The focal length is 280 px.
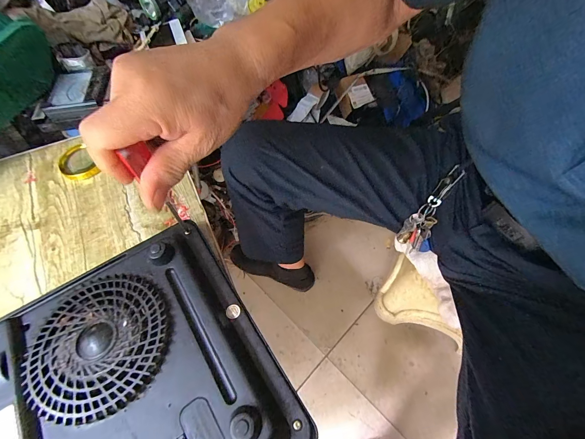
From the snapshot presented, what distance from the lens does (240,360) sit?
0.901 feet

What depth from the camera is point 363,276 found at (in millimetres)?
841

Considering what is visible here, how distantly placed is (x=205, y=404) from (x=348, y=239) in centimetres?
72.2

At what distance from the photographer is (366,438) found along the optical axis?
0.635 m

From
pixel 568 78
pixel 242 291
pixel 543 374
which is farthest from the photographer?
pixel 242 291

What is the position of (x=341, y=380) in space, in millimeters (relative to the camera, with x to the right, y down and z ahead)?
(122, 401, 699)

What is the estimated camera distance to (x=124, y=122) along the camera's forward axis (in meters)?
0.173

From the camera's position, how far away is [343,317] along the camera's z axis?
77.8cm

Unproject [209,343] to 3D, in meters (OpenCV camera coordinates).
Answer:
(-0.079, 0.117, 0.267)

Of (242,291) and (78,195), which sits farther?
(242,291)

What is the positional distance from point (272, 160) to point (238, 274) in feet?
1.709

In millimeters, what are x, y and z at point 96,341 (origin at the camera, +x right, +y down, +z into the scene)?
(-177, 110, 253)

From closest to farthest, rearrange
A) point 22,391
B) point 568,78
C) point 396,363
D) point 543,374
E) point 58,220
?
point 568,78 < point 22,391 < point 543,374 < point 58,220 < point 396,363

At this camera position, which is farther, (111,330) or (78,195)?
(78,195)

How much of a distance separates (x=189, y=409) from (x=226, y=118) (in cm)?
23.9

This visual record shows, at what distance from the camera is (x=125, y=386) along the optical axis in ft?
0.776

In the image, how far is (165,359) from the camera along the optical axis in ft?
0.836

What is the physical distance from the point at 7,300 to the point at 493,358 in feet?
1.913

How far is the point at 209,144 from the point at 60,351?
23.1 cm

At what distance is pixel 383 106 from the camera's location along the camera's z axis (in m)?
1.071

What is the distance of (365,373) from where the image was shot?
2.324 feet

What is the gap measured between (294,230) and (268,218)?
8.1cm

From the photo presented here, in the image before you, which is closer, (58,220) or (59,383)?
(59,383)
